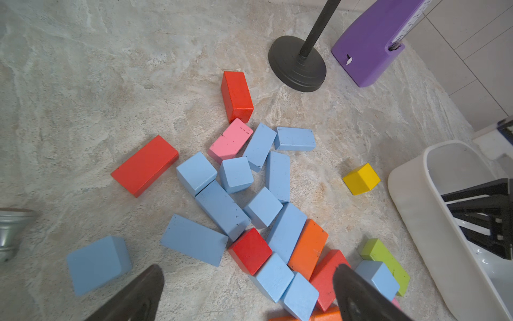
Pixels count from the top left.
(1) Suppose a half-photo thumbnail must exclude the blue block @ x=98, y=262. Which half, right or left, should it show?
Solution: right
(2) To start with the rightmost of the two items in the image, which should the arm pick up, the blue block @ x=98, y=262 or the blue cube @ x=196, y=173?
Solution: the blue cube
